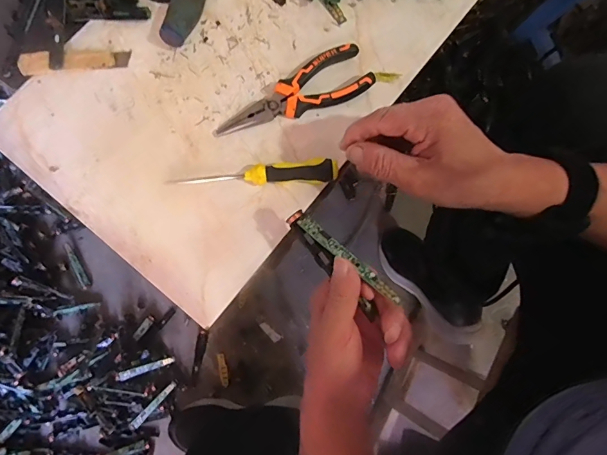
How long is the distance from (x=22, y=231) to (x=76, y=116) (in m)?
0.489

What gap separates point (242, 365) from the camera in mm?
752

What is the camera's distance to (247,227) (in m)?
0.356

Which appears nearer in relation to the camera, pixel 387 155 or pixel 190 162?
pixel 387 155

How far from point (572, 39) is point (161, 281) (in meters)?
1.046

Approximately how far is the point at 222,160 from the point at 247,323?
1.560ft

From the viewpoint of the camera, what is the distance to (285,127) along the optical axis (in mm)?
380

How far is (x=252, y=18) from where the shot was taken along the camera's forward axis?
39.4 cm

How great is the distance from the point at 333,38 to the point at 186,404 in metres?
0.664

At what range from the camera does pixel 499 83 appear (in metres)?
0.778

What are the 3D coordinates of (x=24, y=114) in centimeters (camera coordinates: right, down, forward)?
(-26.6, -10.8, 35.0)

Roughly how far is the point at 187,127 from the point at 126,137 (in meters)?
0.058

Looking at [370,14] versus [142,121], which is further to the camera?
[370,14]

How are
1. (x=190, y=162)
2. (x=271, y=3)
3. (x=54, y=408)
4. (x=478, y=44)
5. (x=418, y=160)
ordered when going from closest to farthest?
(x=418, y=160) < (x=190, y=162) < (x=271, y=3) < (x=54, y=408) < (x=478, y=44)

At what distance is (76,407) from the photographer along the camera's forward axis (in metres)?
0.704

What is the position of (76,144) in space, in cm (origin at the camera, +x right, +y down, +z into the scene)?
(-21.7, -7.9, 35.4)

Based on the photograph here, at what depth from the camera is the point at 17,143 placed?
345mm

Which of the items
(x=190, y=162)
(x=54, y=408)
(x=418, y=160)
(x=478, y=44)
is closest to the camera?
(x=418, y=160)

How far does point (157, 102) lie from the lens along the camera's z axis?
369 mm

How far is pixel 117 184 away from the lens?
34.9cm

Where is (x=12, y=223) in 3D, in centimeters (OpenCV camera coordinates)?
(-56.0, -0.8, 71.1)

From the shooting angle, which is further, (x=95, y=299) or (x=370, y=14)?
(x=95, y=299)

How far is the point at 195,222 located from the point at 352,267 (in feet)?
0.490
